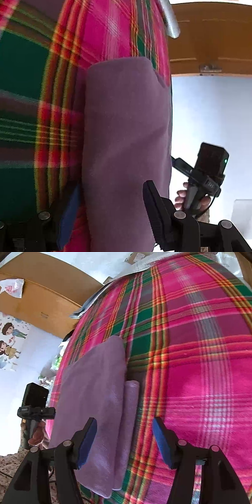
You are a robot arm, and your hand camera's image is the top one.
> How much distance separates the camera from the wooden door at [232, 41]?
The wooden door at [232, 41] sits about 107.1 centimetres away.
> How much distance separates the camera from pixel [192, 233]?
Pixel [192, 233] sits about 6.3 centimetres away.
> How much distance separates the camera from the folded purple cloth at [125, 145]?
The folded purple cloth at [125, 145] sits about 13.4 centimetres away.
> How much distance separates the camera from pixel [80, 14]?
Pixel [80, 14] sits about 12.4 centimetres away.
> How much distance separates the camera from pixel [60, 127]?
Pixel [60, 127] sits about 10.8 centimetres away.
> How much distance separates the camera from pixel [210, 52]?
Pixel [210, 52] sits about 114.5 centimetres away.
